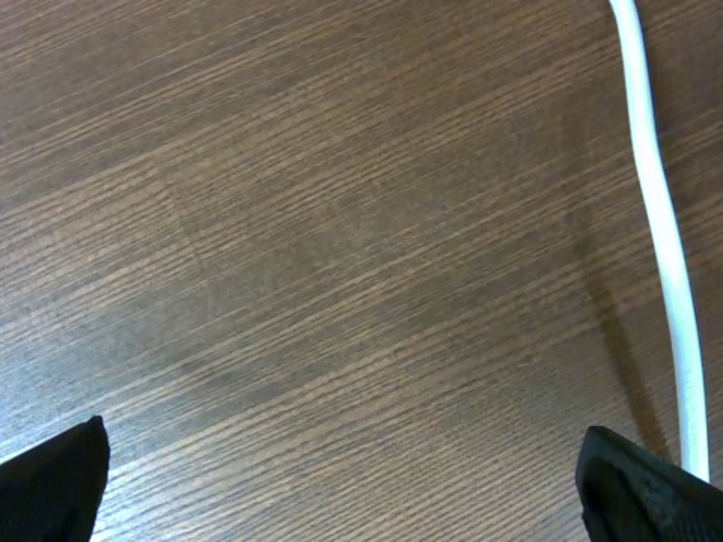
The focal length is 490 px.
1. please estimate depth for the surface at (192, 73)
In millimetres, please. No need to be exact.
211
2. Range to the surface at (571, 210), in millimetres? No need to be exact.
197
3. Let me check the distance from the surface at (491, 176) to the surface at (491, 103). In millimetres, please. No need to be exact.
32
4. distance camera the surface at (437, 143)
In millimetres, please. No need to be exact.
203
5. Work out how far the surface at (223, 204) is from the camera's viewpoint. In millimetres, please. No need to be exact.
200
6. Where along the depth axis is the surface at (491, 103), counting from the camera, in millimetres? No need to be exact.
205
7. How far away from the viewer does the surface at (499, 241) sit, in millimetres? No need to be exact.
195
